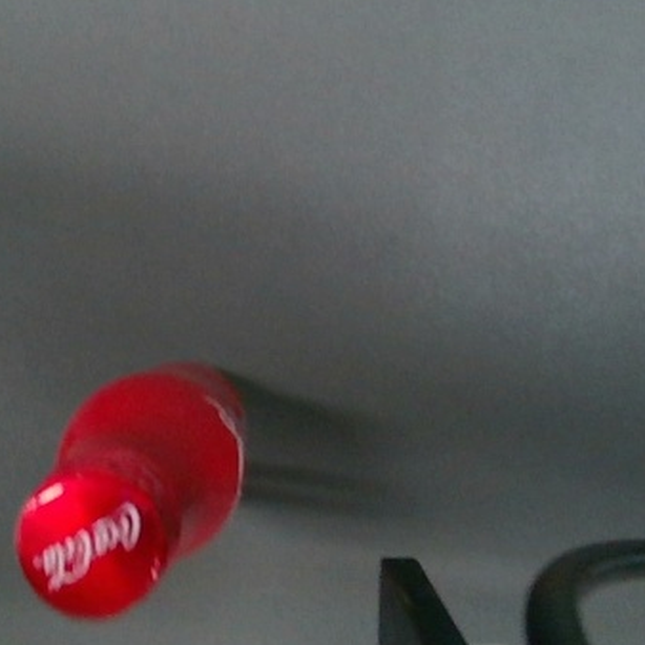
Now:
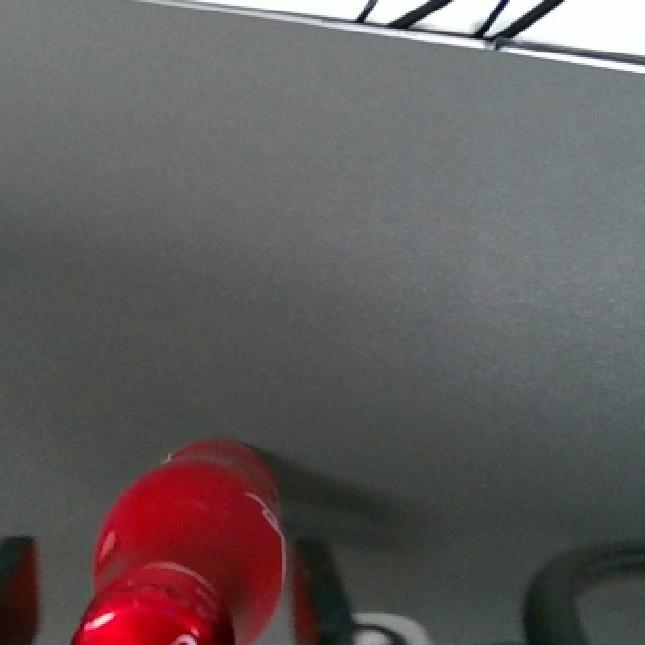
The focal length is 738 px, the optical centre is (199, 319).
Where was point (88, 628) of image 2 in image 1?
[38, 501]
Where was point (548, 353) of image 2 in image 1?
[510, 271]
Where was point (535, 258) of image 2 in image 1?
[497, 178]
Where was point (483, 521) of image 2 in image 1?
[447, 436]
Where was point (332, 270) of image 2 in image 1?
[297, 193]
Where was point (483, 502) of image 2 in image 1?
[447, 418]
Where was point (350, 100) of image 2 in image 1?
[312, 22]
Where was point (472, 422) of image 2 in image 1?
[435, 340]
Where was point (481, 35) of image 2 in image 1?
out of view
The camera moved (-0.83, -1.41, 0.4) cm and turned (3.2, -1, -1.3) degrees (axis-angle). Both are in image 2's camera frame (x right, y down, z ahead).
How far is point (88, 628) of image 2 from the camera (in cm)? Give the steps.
In image 1: (38, 501)
Lens distortion: small
Corrected for the turn = (38, 501) rotated by (-3.2, 1, 1.3) degrees = (44, 541)
Shift in y = 541 - 628 = -87 px
Pixels from centre = 541 - 319 = 222 px
Depth = (focal length · move down - pixels from centre · move ahead) / shift = (738 · (-1.41) - 222 · 0.4) / (-87) = (-1040.58 - 88.8) / (-87) = -1129.38 / (-87) = 13.0 cm
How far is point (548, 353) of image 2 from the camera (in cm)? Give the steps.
In image 1: (510, 271)
Lens distortion: small
Corrected for the turn = (510, 271) rotated by (-3.2, 1, 1.3) degrees = (525, 319)
Shift in y = 319 - 353 = -34 px
Pixels from centre = 319 - 319 = 0 px
Depth = (focal length · move down - pixels from centre · move ahead) / shift = (738 · (-1.41) - 0 · 0.4) / (-34) = (-1040.58 - 0) / (-34) = -1040.58 / (-34) = 30.6 cm
